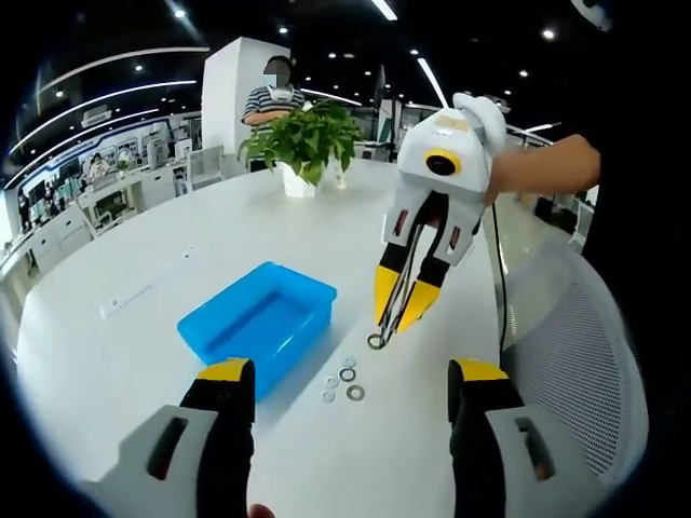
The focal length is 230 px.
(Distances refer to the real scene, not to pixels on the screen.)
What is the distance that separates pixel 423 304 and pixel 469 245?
61 mm

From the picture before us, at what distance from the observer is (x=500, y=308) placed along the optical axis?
36.4 cm

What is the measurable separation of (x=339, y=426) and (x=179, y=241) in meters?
0.539

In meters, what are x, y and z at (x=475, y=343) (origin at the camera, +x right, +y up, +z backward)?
(0.174, -0.117, -0.266)

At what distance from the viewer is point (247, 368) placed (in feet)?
0.307

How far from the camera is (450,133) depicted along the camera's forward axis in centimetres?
12.5

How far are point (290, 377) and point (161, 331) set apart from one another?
209 millimetres

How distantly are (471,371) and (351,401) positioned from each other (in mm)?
158

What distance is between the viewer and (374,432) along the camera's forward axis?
0.561 ft

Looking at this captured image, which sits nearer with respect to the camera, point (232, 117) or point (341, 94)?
point (232, 117)

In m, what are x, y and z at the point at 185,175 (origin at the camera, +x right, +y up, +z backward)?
(-1.861, 0.951, -1.952)

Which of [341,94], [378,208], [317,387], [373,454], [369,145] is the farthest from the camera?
[341,94]

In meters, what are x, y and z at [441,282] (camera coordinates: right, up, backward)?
(0.071, -0.018, -0.168)

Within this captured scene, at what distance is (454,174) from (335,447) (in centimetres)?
25.2

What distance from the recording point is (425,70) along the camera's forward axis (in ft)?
10.614

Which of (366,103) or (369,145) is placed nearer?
(369,145)

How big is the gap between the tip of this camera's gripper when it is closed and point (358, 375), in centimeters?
13.4

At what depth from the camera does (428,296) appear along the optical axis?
16.9cm

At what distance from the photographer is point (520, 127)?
3846 millimetres

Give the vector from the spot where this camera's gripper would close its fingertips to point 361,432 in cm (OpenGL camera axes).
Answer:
(0.7, -10.5, -5.5)

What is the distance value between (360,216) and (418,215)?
1.442 ft

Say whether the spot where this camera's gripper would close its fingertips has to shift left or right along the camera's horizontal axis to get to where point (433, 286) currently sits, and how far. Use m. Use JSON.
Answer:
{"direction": "right", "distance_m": 0.061}

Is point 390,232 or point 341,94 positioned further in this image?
point 341,94

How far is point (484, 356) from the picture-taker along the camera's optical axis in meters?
0.246

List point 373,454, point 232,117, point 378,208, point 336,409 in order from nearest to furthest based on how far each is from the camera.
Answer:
1. point 373,454
2. point 336,409
3. point 378,208
4. point 232,117

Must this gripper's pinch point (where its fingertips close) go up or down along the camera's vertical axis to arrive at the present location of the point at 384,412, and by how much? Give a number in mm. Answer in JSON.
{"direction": "down", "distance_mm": 95}

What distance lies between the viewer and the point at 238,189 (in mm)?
843
